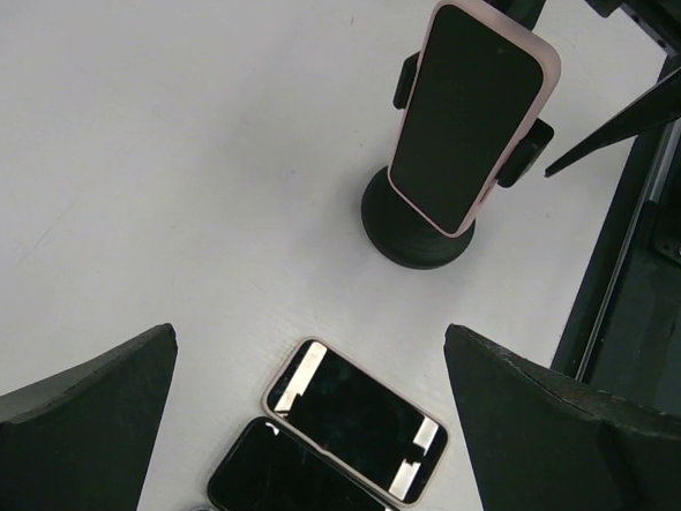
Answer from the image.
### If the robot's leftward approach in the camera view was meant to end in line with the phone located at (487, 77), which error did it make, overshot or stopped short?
overshot

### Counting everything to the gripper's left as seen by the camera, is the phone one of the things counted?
no

